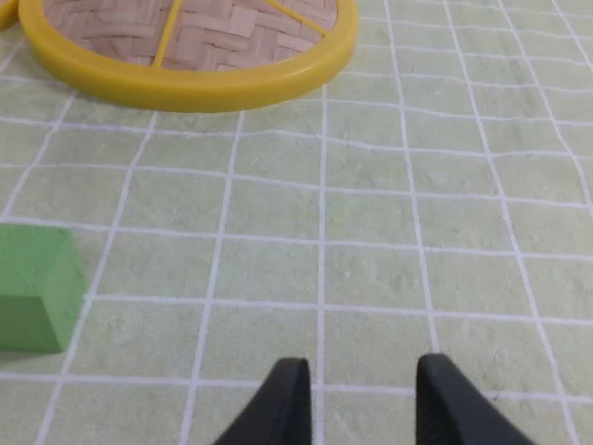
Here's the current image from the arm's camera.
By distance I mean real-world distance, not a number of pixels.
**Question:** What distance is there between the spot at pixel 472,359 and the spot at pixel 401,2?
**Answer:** 33.5 cm

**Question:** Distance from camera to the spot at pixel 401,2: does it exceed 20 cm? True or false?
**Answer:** True

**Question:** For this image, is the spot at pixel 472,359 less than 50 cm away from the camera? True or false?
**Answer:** True

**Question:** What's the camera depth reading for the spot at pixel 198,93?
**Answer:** 36.8 cm

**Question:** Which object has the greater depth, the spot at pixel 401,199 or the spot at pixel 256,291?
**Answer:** The spot at pixel 401,199

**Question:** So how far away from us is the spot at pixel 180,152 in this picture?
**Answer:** 34.7 cm

